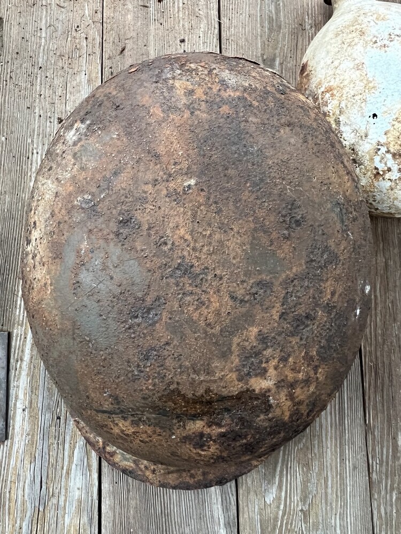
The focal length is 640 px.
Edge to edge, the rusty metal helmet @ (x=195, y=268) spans two hundred twenty-four millimetres.
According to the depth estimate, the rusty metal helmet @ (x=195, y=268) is four hundred two millimetres from the camera.
